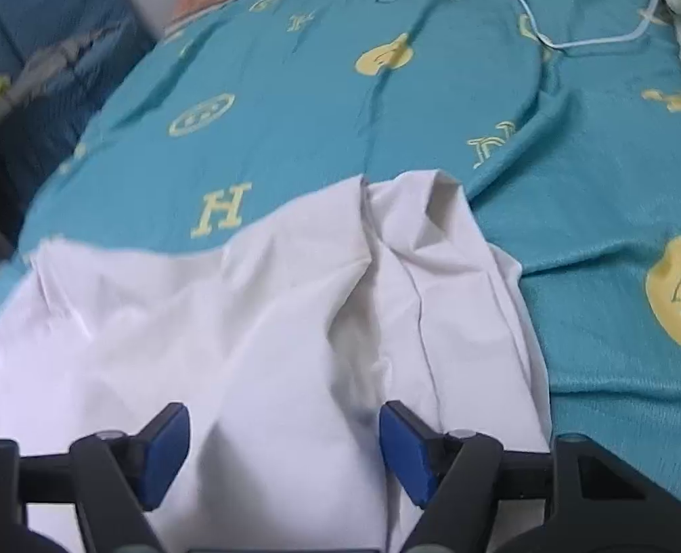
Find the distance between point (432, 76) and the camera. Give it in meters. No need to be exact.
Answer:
0.42m
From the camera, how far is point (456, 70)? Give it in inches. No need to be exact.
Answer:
16in
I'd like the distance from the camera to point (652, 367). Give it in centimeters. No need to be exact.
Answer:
20cm
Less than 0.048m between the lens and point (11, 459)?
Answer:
no
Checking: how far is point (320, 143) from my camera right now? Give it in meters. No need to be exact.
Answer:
0.39m
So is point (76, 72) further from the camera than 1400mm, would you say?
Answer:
no
